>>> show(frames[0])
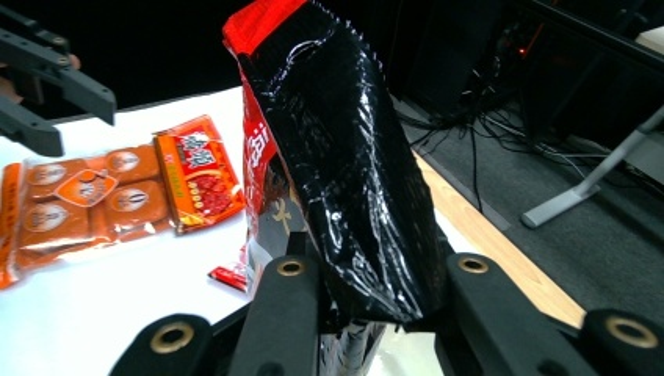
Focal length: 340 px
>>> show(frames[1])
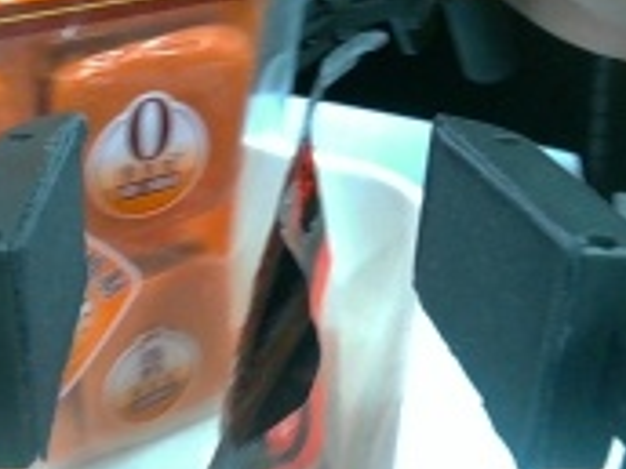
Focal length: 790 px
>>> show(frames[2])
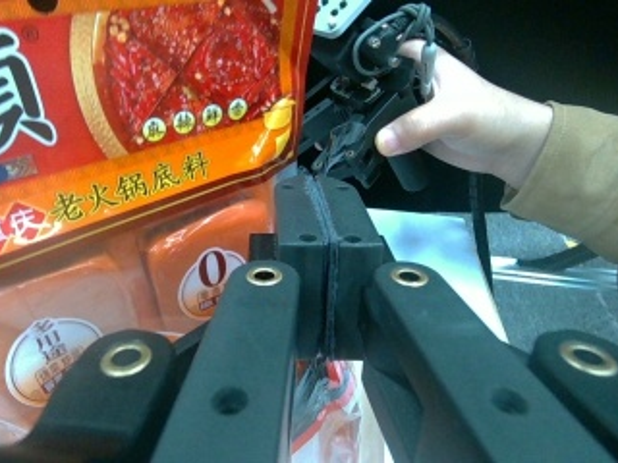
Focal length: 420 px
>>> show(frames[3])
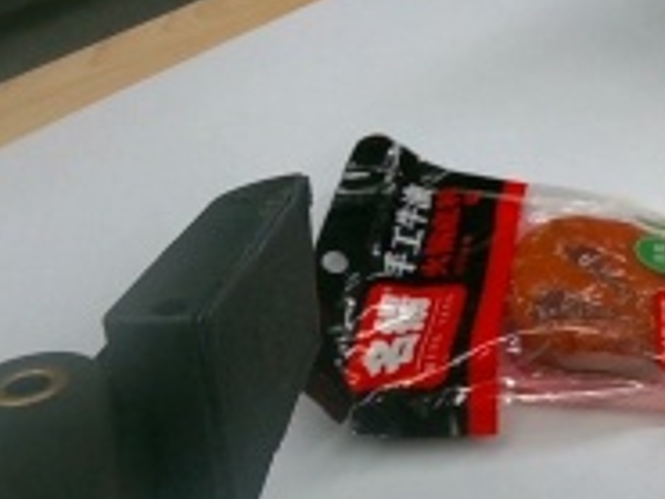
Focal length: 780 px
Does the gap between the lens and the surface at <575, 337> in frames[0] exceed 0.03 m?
yes
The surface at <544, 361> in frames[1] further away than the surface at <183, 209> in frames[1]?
no
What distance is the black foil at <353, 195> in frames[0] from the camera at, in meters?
about 0.073 m
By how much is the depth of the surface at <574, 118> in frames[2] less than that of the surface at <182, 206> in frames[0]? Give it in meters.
0.118 m
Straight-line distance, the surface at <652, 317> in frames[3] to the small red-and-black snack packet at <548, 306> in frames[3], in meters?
about 0.031 m
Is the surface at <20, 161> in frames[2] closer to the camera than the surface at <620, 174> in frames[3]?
yes
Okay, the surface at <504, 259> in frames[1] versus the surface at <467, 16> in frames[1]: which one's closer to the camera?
the surface at <504, 259> in frames[1]
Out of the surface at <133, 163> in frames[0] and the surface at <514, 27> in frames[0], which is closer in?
the surface at <133, 163> in frames[0]
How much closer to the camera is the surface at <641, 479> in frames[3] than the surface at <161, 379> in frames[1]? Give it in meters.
0.043 m
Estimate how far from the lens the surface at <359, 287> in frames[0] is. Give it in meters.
about 0.065 m
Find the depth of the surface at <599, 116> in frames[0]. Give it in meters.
about 1.729 m
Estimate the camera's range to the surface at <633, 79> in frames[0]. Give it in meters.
about 1.556 m
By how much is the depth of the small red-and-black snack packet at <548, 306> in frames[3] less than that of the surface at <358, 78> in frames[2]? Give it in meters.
0.038 m
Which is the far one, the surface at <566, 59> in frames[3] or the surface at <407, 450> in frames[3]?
the surface at <566, 59> in frames[3]
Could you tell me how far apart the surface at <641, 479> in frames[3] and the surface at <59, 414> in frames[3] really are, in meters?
about 0.181 m
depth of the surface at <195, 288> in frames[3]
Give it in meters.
about 0.079 m
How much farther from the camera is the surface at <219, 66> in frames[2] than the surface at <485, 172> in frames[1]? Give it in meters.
0.052 m
